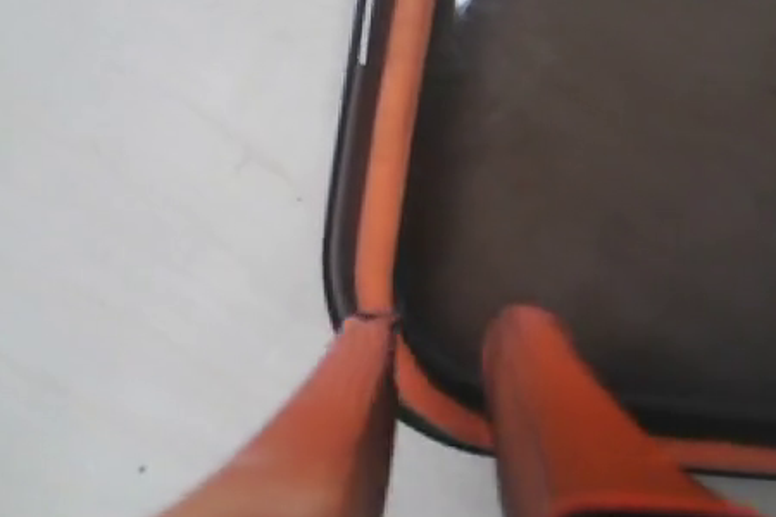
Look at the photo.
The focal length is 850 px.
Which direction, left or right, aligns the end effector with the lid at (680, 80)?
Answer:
right
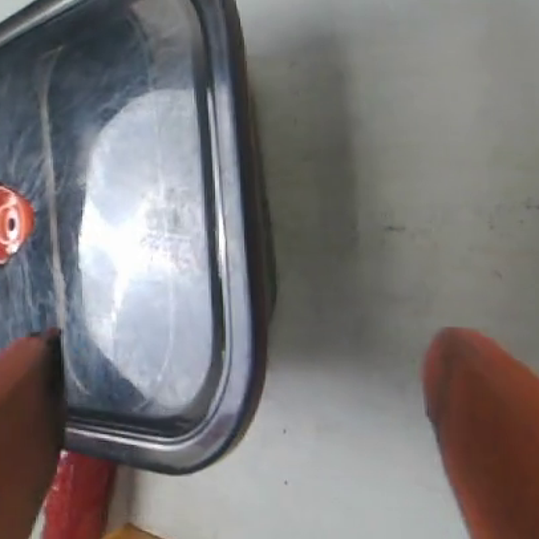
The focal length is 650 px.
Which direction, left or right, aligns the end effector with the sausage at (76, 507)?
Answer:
left
